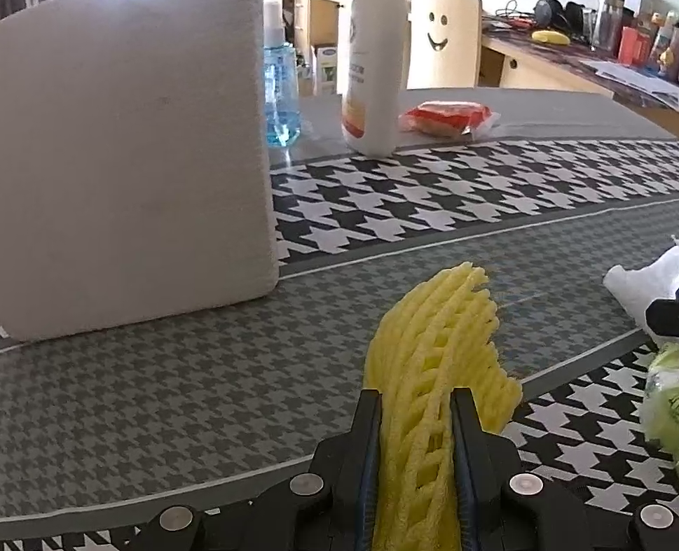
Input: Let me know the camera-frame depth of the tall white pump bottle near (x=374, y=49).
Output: I'd say 287 mm.
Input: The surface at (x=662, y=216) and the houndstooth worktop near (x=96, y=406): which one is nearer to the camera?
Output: Looks like the houndstooth worktop near (x=96, y=406).
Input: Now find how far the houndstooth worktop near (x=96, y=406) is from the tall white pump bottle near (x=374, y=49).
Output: About 287 mm apart.
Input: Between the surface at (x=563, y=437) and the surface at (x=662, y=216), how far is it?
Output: About 254 mm, straight-line.
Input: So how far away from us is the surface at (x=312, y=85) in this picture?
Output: Somewhere near 2425 mm.
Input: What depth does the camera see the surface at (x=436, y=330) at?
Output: Estimated at 124 mm.
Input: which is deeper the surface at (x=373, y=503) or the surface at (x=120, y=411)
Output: Looks like the surface at (x=120, y=411).
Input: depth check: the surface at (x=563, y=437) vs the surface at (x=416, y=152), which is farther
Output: the surface at (x=416, y=152)
